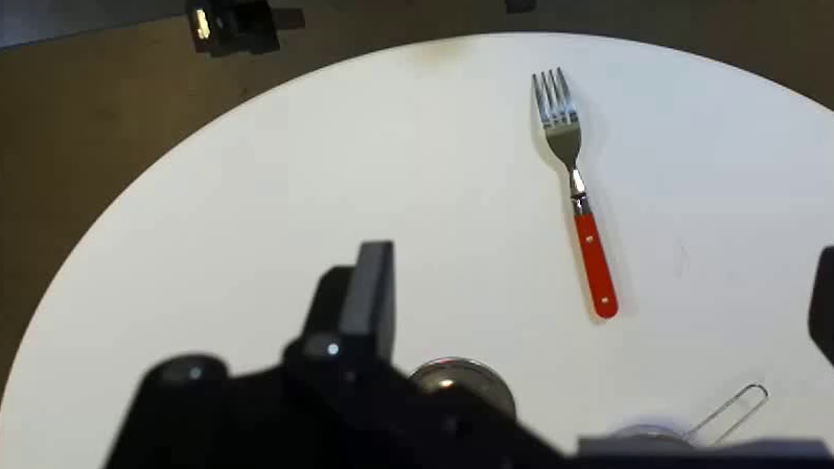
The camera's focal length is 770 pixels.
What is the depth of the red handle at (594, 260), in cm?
60.4
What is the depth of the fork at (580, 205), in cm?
58.4
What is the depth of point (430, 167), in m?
0.581
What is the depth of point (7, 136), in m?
1.415
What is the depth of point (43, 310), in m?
0.629
